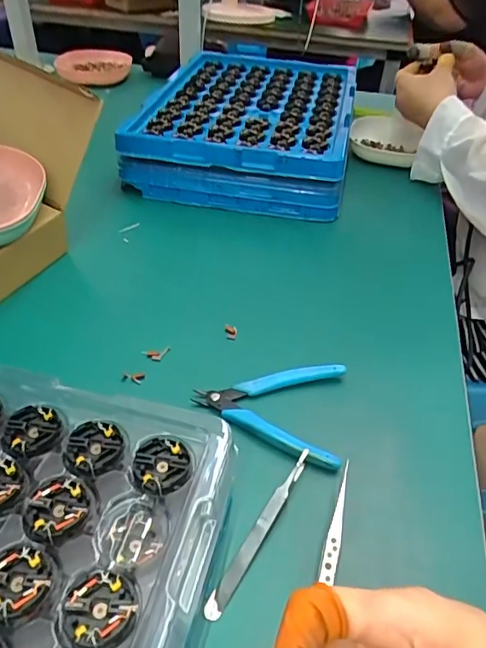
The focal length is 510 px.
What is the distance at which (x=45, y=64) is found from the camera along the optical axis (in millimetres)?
1004

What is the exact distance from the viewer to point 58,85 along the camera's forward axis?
0.506 meters

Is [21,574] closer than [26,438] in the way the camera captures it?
Yes

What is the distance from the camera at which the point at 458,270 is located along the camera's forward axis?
27.96 inches

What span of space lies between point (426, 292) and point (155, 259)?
408mm

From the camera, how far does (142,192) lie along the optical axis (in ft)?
2.101

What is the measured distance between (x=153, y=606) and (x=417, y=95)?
0.702m

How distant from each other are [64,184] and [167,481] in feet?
1.413

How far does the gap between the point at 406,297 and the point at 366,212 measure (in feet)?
0.688

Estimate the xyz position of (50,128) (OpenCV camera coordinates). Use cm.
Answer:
(-20.5, -20.9, 54.6)

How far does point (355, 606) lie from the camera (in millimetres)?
193

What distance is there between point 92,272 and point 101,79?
17.92 inches

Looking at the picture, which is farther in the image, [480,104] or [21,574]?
[480,104]

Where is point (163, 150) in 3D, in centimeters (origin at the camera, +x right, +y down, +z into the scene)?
(-9.5, -20.6, 61.0)

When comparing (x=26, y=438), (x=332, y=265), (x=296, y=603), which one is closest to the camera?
(x=296, y=603)

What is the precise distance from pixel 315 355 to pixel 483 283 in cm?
28.2

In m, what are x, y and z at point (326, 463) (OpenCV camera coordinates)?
(0.058, 0.096, 0.353)

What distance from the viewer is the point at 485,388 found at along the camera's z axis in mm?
776

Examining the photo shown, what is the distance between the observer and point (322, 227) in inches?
24.60

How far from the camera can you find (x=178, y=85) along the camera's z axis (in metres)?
0.760

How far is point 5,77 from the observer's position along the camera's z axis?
53.0cm

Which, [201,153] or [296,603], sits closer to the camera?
[296,603]

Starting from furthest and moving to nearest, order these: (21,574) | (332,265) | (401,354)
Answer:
(401,354)
(332,265)
(21,574)
